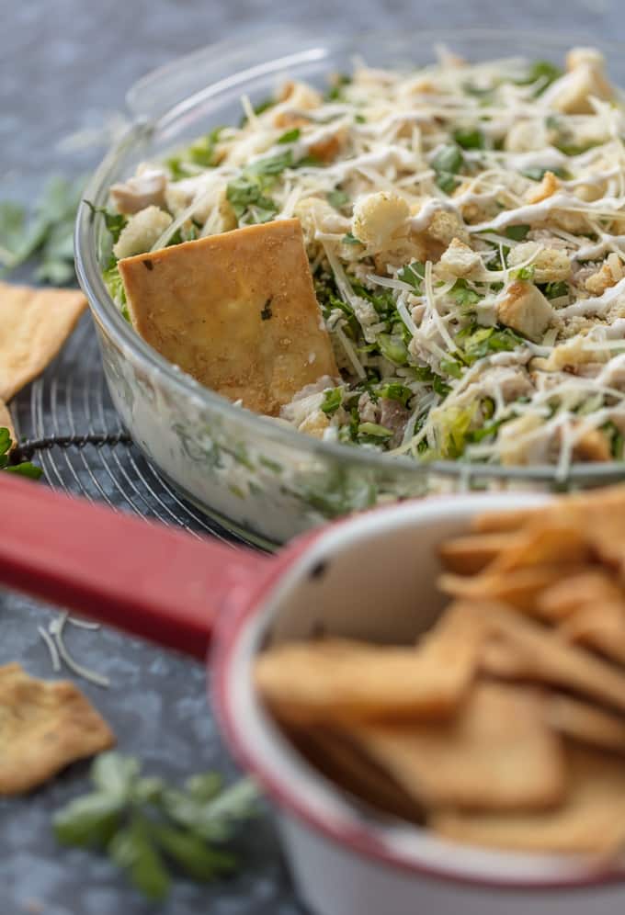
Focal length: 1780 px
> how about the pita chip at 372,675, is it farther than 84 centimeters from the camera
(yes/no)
no
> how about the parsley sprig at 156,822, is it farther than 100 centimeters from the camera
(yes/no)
no
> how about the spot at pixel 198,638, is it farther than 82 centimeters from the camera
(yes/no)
no
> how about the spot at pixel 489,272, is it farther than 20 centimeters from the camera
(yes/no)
yes
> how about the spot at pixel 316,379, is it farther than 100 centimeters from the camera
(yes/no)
no
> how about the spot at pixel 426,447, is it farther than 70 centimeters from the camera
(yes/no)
no
